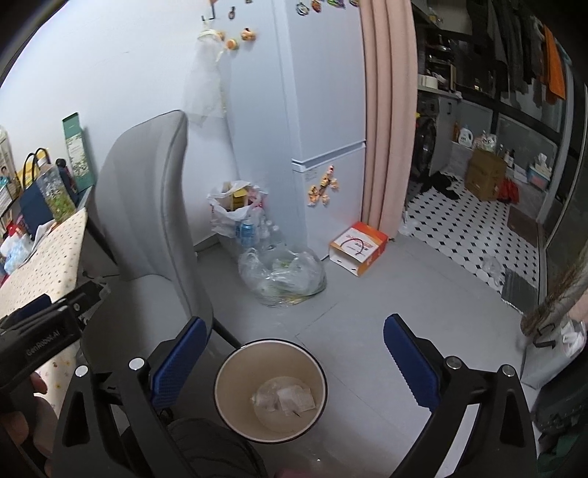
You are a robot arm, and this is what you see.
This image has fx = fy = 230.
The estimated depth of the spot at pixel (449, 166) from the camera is 2000 mm.
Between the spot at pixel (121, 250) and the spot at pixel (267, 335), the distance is 677 mm.
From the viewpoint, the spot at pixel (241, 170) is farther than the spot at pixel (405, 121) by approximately 382 mm.
